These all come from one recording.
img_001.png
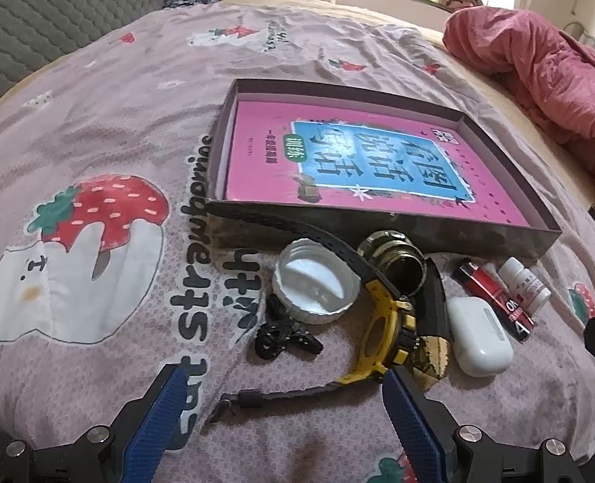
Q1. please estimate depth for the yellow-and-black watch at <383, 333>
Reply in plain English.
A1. It's about 6.2 inches away.

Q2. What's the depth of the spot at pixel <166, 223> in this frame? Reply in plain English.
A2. About 8.0 inches.

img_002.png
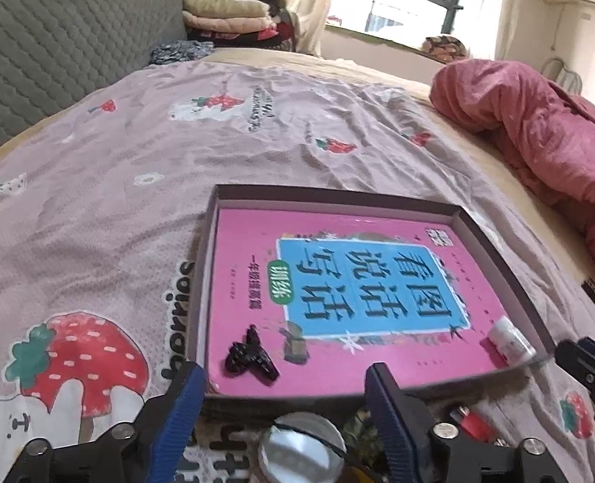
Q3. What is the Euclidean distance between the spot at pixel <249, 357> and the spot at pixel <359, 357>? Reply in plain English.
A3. roughly 3.2 inches

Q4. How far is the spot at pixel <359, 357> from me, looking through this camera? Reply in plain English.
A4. Approximately 8.5 inches.

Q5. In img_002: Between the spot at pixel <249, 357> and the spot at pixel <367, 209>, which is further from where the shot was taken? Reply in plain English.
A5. That's the spot at pixel <367, 209>.

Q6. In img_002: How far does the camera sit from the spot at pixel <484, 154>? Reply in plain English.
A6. It's roughly 30.1 inches from the lens.

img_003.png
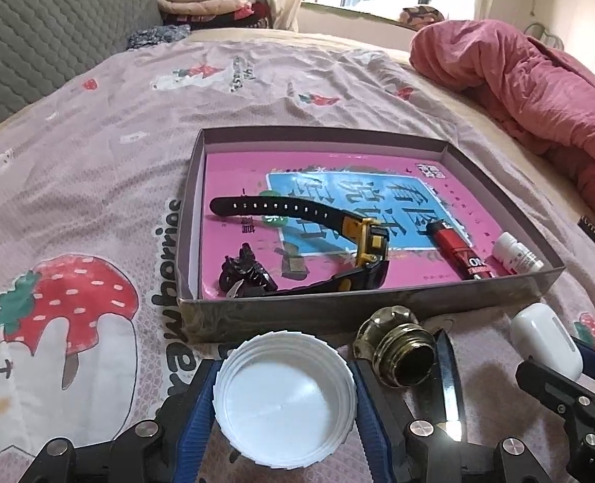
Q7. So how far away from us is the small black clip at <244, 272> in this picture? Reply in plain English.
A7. Roughly 7.1 inches from the viewpoint.

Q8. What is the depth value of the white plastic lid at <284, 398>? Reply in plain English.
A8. The depth is 4.0 inches.

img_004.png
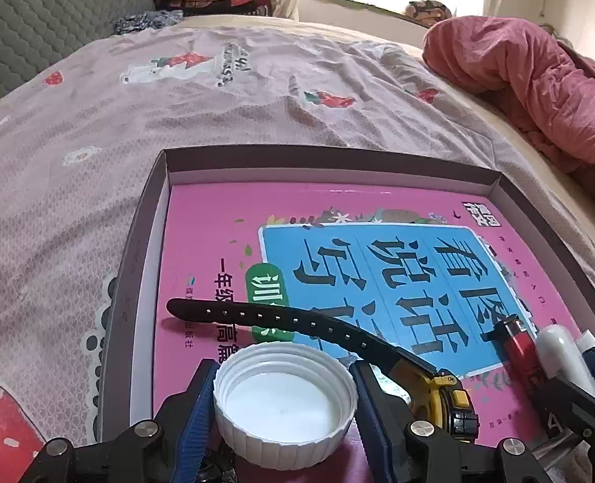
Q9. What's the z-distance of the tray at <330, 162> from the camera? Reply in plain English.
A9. 9.1 inches or so.

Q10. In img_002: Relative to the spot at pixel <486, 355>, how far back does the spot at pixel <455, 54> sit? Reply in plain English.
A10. Depth difference is 84.5 inches.

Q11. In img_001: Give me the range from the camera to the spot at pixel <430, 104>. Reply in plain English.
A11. About 14.4 inches from the camera.

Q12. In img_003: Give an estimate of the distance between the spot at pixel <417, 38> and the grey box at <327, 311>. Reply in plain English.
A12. That's roughly 46.3 inches.

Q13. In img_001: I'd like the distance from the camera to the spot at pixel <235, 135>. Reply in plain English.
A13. Maybe 11.2 inches.

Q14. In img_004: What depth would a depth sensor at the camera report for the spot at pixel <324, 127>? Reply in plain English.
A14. The depth is 12.7 inches.

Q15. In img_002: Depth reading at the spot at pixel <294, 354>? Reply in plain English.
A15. Around 8.3 inches.

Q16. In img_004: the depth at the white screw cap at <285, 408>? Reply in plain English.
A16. The camera is 4.0 inches from the white screw cap at <285, 408>.

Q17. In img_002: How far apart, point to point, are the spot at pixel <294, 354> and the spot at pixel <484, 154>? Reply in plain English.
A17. Best guess: 33.0 inches.

